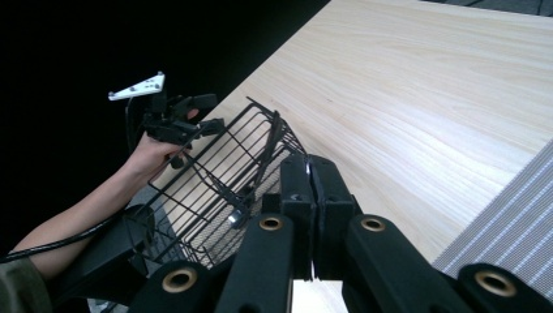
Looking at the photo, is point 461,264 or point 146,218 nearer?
point 461,264

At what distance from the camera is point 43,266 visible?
1.493ft

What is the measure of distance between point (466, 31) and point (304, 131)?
0.290m

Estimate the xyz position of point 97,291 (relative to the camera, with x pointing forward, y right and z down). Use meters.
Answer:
(0.514, -0.327, 0.247)

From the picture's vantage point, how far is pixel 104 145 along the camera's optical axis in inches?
44.46

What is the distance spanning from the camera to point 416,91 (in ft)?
1.360

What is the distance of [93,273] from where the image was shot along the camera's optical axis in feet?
1.489

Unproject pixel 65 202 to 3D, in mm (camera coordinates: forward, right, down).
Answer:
(1187, -887, 196)

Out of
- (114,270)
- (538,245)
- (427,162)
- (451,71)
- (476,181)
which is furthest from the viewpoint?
(114,270)

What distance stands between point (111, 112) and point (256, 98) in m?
0.758

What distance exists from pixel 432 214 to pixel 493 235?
5.7cm

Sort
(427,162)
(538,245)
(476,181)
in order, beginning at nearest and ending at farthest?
(538,245), (476,181), (427,162)

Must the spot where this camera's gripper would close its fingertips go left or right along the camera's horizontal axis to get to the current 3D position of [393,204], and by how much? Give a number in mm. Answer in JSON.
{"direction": "right", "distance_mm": 133}

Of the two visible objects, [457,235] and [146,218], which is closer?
[457,235]

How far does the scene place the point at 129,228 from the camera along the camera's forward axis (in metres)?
0.452

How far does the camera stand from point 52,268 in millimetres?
461

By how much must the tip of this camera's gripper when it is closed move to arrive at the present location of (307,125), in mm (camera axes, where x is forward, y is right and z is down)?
(363, 43, -58)

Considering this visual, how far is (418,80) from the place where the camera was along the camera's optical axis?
425 mm

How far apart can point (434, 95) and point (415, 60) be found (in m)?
0.083

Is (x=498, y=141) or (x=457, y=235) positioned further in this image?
(x=498, y=141)

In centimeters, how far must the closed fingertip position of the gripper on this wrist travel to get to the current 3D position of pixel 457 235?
26.9

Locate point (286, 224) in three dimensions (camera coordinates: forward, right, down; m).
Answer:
(0.070, 0.003, 0.017)

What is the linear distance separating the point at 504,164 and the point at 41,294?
683 mm

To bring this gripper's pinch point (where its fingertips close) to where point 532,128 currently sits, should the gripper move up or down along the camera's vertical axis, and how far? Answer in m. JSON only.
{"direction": "up", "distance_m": 0.038}

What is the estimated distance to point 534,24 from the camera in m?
0.388

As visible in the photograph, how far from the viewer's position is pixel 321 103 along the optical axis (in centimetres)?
48.9

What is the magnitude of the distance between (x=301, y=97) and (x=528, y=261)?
1.246 feet
